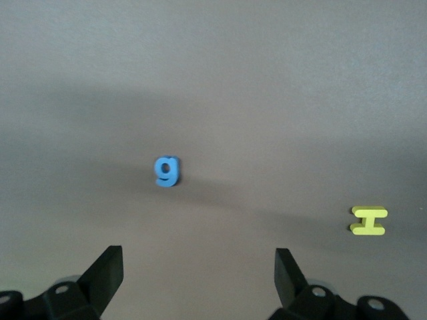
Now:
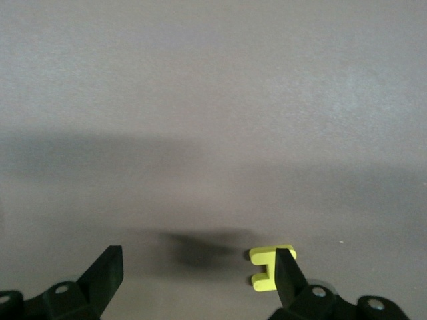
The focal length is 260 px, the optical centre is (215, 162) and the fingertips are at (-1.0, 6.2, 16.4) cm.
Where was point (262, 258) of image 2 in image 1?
[364, 213]
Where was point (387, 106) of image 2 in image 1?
out of view
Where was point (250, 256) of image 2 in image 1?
[353, 211]
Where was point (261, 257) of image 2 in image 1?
[363, 212]
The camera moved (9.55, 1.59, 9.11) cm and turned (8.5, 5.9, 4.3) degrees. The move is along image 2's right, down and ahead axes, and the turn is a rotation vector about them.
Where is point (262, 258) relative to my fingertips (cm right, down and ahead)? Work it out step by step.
Match in image 1: (364, 213)
Lens distortion: small
Corrected for the turn = (364, 213) rotated by (-8.5, -5.9, -4.3) degrees = (340, 240)
Shift in x = 340 - 262 = 78 px
Pixels from centre = 340 - 215 = 125 px
Depth = (focal length * move right - pixels from centre * move ahead) / shift = (260 * 9.55 - 125 * 9.11) / 78 = (2483 - 1138.75) / 78 = 1344.25 / 78 = 17.2 cm
Right of the camera = (x - centre x) * depth / focal length = (262 - 215) * 17.2 / 260 = 3.1 cm
Down from the camera = (y - centre y) * depth / focal length = (258 - 162) * 17.2 / 260 = 6.4 cm
From the fingertips = (right, down, depth) - fingertips = (3.1, 6.4, 17.2) - (-1.0, 6.2, 16.4) = (4.1, 0.2, 0.8) cm
Is that point where the fingertips would close? maybe
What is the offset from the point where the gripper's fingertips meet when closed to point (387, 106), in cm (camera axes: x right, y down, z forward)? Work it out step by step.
Match in image 1: out of view, so can't triangulate
Estimated depth ≈ 17.0 cm
Right of the camera ≈ 11.4 cm
Down from the camera ≈ -3.8 cm
From the fingertips = (right, down, depth) - fingertips = (11.4, -3.8, 17.0) - (-1.0, 6.2, 16.4) = (12.4, -10.0, 0.6) cm
Is that point where the fingertips would close? no
